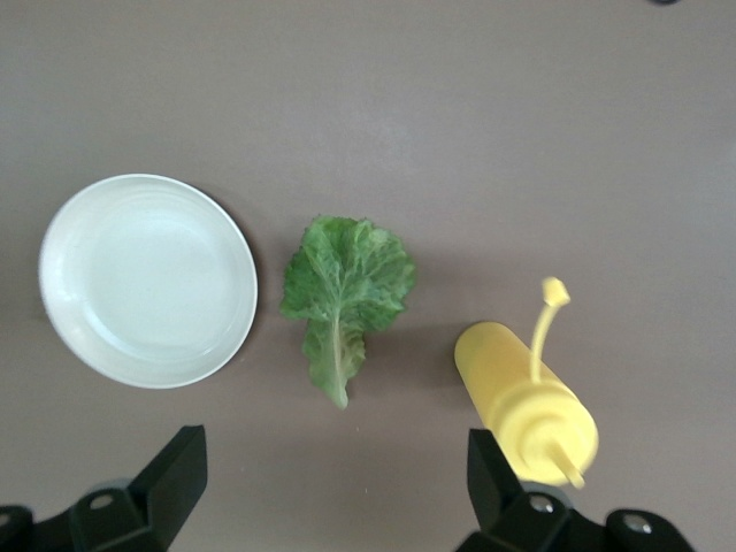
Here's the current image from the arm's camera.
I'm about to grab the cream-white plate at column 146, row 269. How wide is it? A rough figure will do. 20 centimetres.
